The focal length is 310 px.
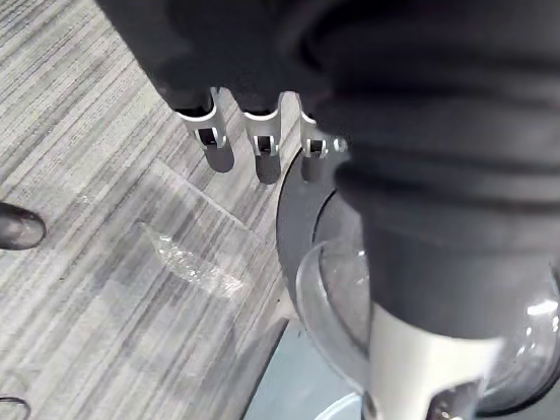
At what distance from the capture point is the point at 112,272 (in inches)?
22.75

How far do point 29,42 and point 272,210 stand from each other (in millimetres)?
542

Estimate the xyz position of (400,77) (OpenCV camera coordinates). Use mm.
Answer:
(19, -20, 48)

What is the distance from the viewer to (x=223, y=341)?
0.688 meters

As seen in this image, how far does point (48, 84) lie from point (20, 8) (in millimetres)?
126

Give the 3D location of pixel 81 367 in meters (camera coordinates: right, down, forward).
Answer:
(-0.345, 0.276, 0.540)

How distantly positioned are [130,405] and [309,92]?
2.315 feet

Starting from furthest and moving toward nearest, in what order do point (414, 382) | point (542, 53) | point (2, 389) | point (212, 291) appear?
point (212, 291), point (2, 389), point (414, 382), point (542, 53)

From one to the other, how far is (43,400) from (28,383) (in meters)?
0.036

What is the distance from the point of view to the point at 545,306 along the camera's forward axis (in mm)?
222

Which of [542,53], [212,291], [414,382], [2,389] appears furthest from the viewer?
[212,291]

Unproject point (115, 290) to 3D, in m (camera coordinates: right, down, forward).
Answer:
(-0.304, 0.151, 0.579)

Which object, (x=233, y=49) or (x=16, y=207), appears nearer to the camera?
(x=233, y=49)

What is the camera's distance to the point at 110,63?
60.7cm

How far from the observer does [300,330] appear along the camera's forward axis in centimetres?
71.4

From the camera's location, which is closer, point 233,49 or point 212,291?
point 233,49

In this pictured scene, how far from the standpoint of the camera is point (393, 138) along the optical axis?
5.2 centimetres

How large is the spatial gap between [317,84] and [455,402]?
0.073 metres

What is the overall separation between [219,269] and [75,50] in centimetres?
48.7

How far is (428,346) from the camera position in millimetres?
58

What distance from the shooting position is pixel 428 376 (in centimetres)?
6.1

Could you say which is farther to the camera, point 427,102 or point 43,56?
point 43,56

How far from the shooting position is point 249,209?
75.2cm
